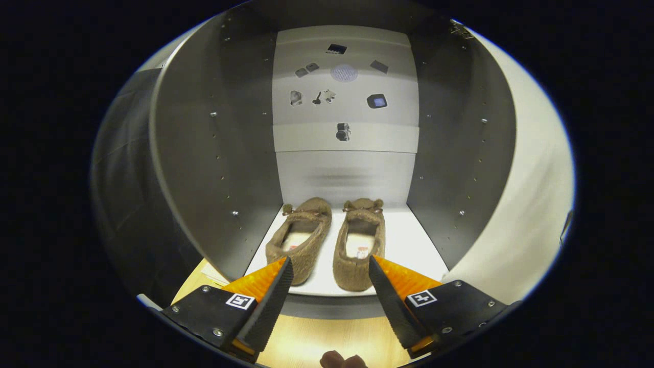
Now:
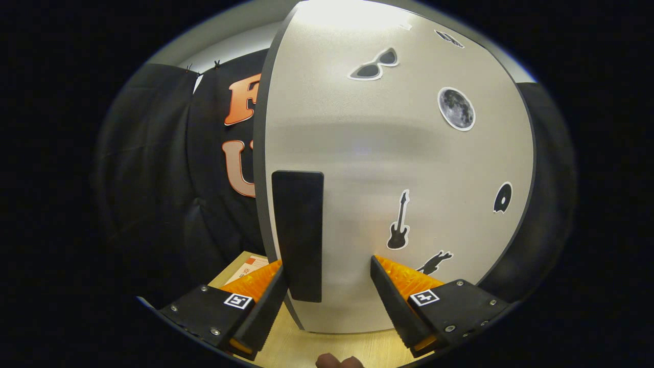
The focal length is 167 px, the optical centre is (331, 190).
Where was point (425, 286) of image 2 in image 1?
on the gripper
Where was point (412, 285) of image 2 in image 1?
on the gripper
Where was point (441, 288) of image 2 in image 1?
on the gripper
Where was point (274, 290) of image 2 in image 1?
on the gripper
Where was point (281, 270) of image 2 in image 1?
on the gripper
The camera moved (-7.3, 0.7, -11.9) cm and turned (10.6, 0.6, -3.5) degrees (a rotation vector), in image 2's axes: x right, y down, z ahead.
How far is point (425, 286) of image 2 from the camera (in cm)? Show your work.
Match in image 1: it moves with the camera, so can't triangulate
Depth by eye ≈ 8.0 cm
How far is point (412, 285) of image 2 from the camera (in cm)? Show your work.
Match in image 1: it moves with the camera, so can't triangulate
Depth by eye ≈ 8.6 cm
